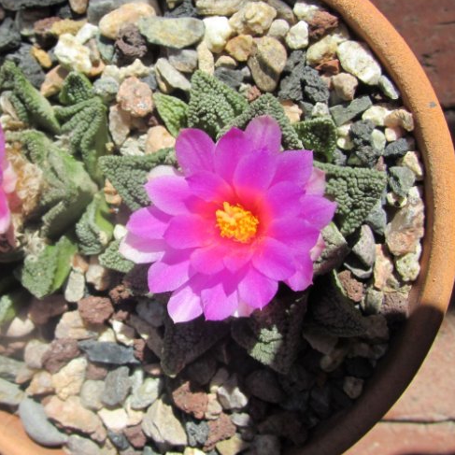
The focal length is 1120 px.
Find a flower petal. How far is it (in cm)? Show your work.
Location: (273, 260)
Edges: (259, 243), (289, 276)
Apparent size = √((289 − 259)² + (276 − 243)²) = 45 px
Physical size ≈ 1.1 cm
Distance from the camera = focal length × physical size ÷ apparent size = 1120 × 1.1 ÷ 45 = 27.4 cm
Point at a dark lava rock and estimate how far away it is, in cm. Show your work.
Location: (108, 352)
Edges: (78, 346), (138, 361)
Apparent size = √((138 − 78)² + (361 − 346)²) = 62 px
Physical size ≈ 1.8 cm
Distance from the camera = focal length × physical size ÷ apparent size = 1120 × 1.8 ÷ 62 = 32.5 cm
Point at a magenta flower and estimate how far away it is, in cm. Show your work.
Location: (230, 221)
Edges: (151, 291), (310, 152)
Apparent size = √((310 − 151)² + (291 − 152)²) = 211 px
Physical size ≈ 5.3 cm
Distance from the camera = focal length × physical size ÷ apparent size = 1120 × 5.3 ÷ 211 = 28.1 cm
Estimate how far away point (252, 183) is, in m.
0.278
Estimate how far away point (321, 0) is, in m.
0.320
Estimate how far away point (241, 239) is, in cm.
28.3
